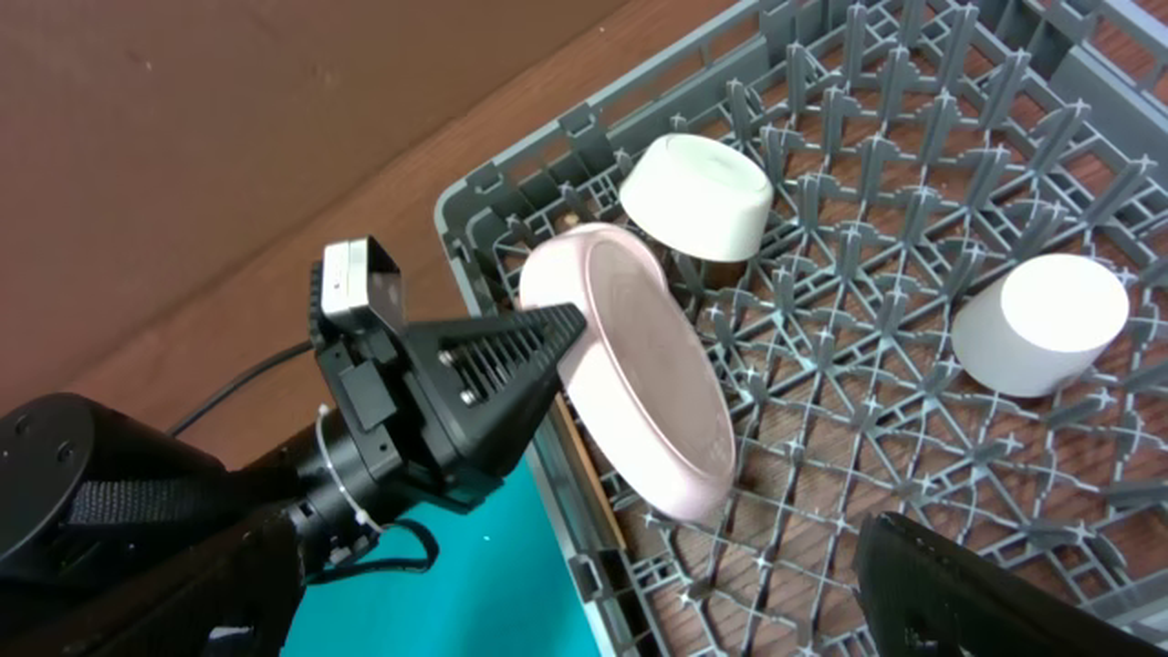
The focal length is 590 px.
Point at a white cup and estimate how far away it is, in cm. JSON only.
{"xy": [1046, 327], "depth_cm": 32.6}
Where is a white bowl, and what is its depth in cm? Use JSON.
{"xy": [696, 198], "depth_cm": 41.5}
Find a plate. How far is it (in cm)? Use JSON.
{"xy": [637, 373], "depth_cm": 29.9}
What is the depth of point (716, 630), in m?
0.423
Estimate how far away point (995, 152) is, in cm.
41.5
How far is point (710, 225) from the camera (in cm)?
41.8
